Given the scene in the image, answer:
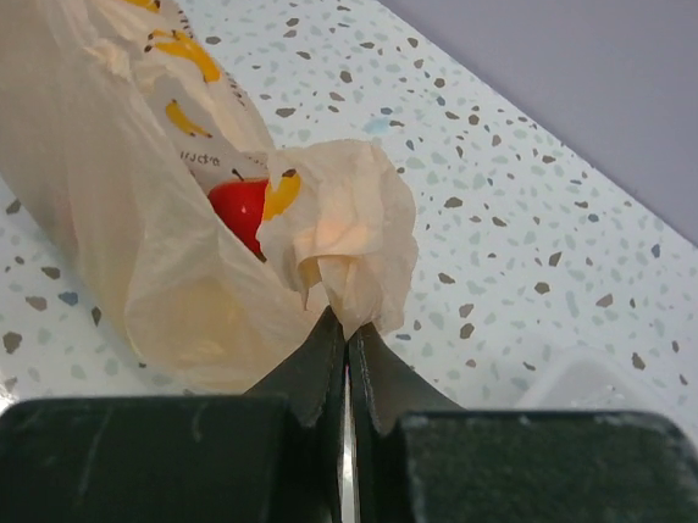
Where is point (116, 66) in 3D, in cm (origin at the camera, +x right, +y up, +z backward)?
(-11.5, 9.7, -23.6)

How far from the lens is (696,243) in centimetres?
61.7

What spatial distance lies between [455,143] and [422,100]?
7.5 cm

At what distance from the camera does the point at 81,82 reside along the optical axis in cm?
24.4

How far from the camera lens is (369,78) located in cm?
62.5

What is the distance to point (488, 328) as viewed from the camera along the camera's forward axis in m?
0.51

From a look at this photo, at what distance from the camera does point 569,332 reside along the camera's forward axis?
0.53 m

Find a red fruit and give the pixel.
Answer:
(239, 210)

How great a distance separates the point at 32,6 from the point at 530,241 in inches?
20.03

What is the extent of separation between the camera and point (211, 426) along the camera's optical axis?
33mm

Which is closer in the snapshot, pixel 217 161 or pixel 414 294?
pixel 217 161

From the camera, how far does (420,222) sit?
0.55 m

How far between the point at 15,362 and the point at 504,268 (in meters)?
0.49

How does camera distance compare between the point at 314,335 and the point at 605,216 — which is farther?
the point at 605,216

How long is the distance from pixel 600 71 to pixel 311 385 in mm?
619

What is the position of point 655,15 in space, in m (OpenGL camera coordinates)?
(0.318, 0.256, -0.489)

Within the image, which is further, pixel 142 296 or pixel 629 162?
pixel 629 162

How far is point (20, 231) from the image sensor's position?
0.46 metres
